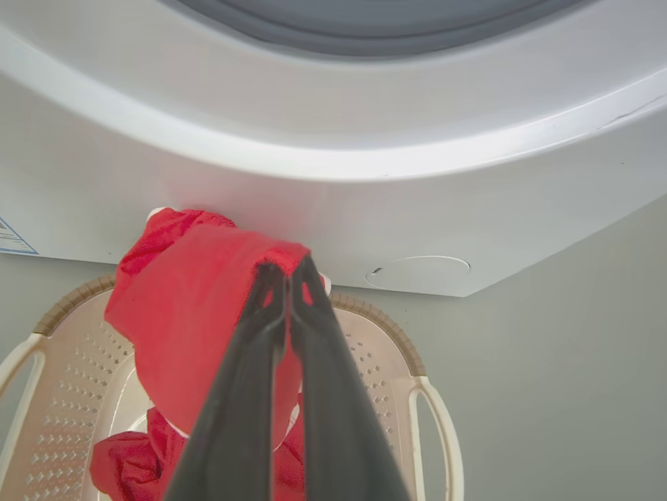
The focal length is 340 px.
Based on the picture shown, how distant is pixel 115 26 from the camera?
0.165 m

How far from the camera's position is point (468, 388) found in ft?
1.557

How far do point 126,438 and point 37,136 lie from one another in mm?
285

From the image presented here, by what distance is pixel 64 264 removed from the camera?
0.386 m

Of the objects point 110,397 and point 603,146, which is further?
point 110,397

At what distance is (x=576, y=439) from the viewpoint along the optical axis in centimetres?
48.5

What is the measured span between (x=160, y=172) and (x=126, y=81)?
6.7 cm

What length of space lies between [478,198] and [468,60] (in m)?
0.112

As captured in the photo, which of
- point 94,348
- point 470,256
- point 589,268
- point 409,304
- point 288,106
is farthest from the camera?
point 589,268

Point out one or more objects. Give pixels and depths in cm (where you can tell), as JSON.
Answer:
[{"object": "red clothes", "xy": [193, 305]}, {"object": "basket", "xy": [60, 362], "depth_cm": 24.5}]

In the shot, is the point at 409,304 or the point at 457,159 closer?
the point at 457,159

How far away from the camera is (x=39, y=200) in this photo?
0.266 metres

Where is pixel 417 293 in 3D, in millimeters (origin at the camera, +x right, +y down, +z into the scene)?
(108, 56, 464)

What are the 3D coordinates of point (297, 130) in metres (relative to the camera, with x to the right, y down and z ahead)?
(-0.025, -0.083, 0.233)

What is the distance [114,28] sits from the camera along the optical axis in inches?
6.52

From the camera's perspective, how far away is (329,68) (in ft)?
0.641

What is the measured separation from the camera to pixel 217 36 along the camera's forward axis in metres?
0.175

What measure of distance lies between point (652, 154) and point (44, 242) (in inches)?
20.98
